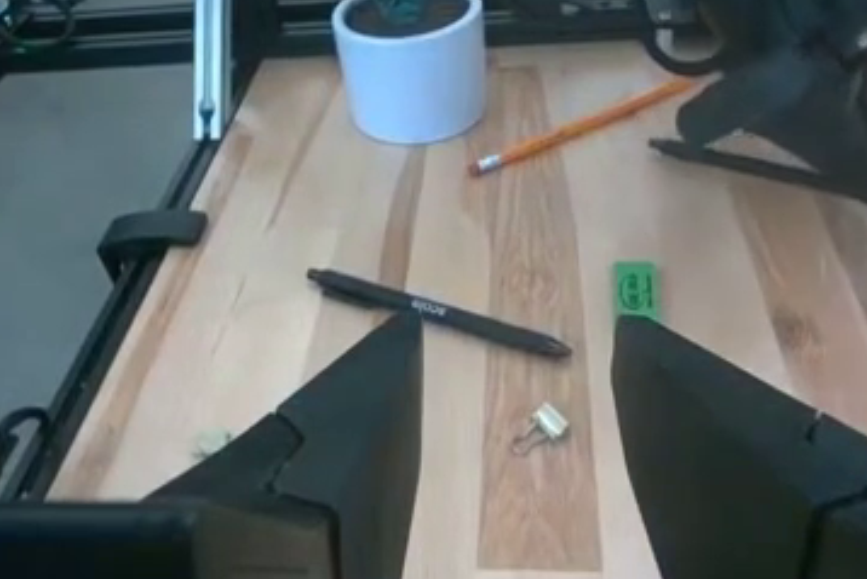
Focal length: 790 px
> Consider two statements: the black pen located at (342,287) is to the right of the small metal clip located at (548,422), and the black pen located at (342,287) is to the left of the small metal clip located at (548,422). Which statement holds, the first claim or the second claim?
The second claim.
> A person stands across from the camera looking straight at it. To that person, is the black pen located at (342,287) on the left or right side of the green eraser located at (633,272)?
Right.
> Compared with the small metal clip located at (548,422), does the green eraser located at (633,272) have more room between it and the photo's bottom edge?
Yes.
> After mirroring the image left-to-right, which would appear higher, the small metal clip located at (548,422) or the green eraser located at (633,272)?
The green eraser.
